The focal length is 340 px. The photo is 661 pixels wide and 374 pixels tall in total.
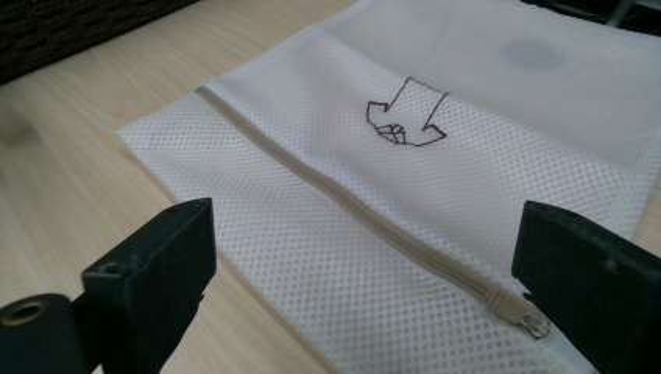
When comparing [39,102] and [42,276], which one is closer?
[42,276]

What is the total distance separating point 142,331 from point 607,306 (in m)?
0.089

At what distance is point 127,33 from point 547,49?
403 mm

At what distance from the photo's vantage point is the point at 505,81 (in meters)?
0.274

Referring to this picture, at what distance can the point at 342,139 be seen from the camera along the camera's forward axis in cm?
24.0

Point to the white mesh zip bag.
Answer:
[485, 156]

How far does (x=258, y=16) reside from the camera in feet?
1.153

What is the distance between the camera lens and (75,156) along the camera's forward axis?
24.0 centimetres

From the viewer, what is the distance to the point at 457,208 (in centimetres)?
20.0

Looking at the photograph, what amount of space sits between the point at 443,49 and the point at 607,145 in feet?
0.491

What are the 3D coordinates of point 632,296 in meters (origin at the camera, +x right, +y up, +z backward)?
(0.055, -0.020, -0.061)

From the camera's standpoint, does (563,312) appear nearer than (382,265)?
Yes

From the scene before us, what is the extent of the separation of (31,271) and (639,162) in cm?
37.3

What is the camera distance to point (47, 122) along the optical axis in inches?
10.38

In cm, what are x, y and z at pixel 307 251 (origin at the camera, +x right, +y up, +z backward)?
(-1.2, -3.4, -18.0)

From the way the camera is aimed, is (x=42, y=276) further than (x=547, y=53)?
No

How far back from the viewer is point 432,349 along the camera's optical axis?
0.152 metres

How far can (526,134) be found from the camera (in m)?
0.221
